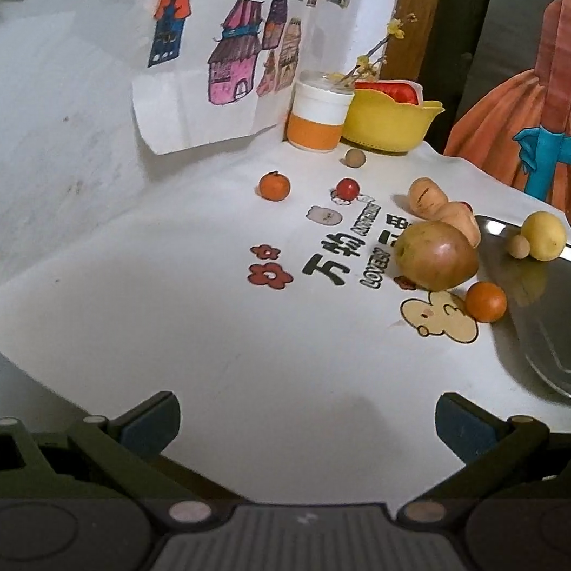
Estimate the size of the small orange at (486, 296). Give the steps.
Real size ≈ 3.1 cm
Endpoints: (486, 281), (486, 323)
Size in pixels = 323 − 281 = 42 px
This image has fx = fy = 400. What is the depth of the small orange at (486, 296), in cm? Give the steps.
Distance = focal length × real size ÷ size in pixels = 400 × 3.1 ÷ 42 = 29.5 cm
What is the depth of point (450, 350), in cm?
24.9
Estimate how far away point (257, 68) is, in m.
0.375
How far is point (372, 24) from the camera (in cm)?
64.7
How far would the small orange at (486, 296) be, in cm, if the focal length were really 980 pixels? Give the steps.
Distance = focal length × real size ÷ size in pixels = 980 × 3.1 ÷ 42 = 72.3 cm
